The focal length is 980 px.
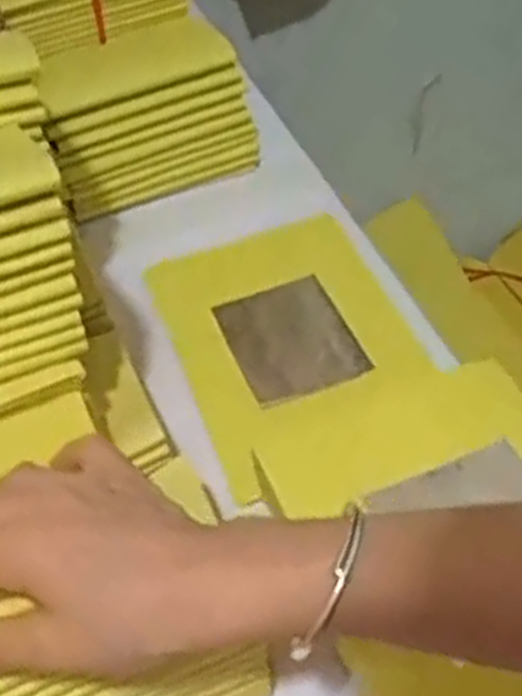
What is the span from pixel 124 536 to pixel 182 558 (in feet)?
0.077

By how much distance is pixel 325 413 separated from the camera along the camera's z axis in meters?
0.646

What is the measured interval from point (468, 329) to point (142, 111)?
71.0 centimetres

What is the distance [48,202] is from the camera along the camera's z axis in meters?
0.466

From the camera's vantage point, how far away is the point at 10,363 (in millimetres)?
506

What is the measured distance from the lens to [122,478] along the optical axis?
1.313 feet

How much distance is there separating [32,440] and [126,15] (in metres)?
0.466

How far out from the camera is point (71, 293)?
501 millimetres

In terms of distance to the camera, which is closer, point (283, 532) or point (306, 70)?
point (283, 532)

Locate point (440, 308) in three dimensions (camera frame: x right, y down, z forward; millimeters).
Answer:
(245, -56, 1341)

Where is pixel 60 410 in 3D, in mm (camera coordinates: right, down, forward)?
(-103, 32, 502)

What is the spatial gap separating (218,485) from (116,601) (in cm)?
27.4

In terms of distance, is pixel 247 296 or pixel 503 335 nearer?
pixel 247 296

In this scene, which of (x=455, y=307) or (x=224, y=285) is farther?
(x=455, y=307)

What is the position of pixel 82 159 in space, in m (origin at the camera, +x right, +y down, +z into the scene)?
(-0.145, -0.154, 0.782)

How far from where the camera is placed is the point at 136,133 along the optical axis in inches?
30.69

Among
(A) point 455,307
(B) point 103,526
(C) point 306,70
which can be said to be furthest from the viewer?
(C) point 306,70

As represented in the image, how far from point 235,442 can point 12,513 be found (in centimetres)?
28.0

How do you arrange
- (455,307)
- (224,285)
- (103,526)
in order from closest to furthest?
(103,526) → (224,285) → (455,307)

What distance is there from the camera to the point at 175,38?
32.15 inches

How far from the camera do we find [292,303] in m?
0.717

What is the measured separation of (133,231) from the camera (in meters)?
0.825

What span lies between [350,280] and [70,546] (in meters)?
0.411
